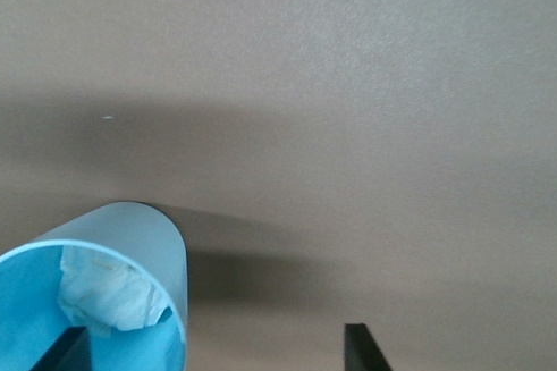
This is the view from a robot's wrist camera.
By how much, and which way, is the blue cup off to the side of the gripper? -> Left by 3.3 inches.
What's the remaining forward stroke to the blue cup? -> ~0.5 inches.
